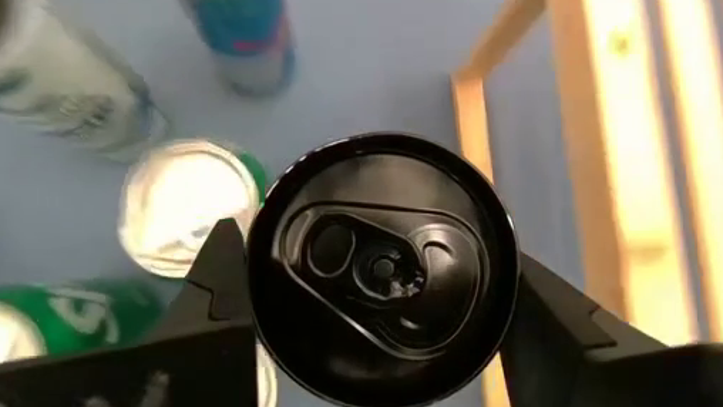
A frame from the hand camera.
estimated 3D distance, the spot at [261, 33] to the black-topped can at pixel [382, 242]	17 centimeters
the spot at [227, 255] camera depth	9 centimeters
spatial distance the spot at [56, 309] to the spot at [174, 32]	21 centimeters
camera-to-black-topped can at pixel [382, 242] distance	10 centimeters
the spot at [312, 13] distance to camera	32 centimeters
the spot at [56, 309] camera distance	19 centimeters
